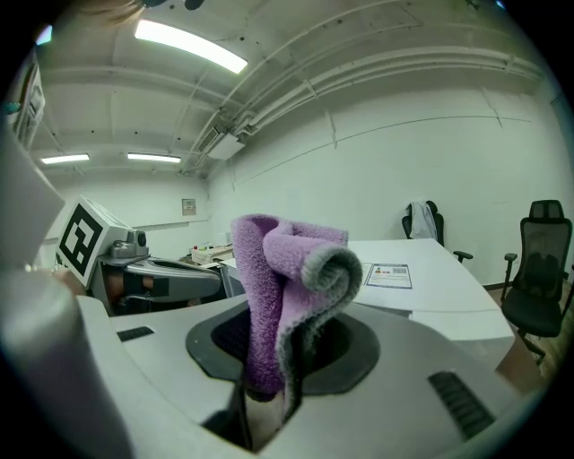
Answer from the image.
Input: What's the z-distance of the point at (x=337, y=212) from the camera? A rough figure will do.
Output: ~1.79 meters.
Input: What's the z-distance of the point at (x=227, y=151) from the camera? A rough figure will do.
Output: ~2.75 meters.
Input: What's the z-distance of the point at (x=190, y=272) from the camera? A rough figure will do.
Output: ~0.12 meters.
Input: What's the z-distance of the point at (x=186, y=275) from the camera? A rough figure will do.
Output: ~0.11 meters.
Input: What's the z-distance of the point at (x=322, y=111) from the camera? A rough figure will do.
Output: ~1.72 meters.
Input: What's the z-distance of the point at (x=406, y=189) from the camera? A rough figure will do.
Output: ~1.24 meters.
